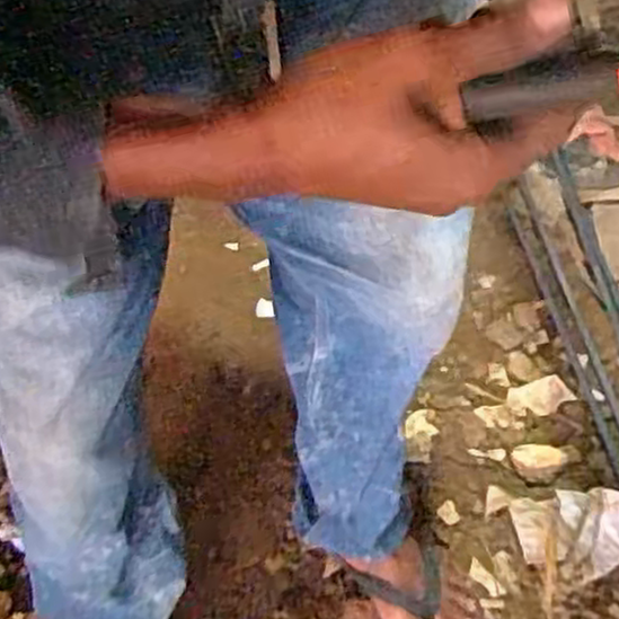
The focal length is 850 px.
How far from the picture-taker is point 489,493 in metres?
1.10

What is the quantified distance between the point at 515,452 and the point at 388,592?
0.973ft

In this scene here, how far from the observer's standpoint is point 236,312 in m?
1.37

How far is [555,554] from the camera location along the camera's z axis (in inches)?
40.71

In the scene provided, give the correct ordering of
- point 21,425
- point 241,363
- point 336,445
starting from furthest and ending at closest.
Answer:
point 241,363
point 336,445
point 21,425

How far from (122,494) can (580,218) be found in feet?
3.66

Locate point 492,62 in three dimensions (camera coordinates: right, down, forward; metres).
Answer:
(0.073, -0.100, 0.340)

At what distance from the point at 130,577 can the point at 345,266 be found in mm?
339

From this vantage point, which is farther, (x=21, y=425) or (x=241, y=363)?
(x=241, y=363)

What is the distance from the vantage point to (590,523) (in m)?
1.04

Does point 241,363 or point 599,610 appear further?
point 241,363

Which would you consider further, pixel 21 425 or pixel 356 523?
pixel 356 523

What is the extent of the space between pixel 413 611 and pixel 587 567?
8.97 inches

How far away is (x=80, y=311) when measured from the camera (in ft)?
1.65

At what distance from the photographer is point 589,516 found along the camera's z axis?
104.3 cm

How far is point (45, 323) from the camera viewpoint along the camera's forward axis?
1.667 ft

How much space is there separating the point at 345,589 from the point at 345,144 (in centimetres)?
76.0

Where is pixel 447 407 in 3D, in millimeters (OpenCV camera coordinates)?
(190, 133, 1203)

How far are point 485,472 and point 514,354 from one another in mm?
228

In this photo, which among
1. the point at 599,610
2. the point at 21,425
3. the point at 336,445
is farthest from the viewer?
the point at 599,610

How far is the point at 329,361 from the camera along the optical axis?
2.749 ft

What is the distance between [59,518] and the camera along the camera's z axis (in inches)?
23.14

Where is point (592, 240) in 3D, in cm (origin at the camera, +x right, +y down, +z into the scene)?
(48.2, -12.1, 147.3)
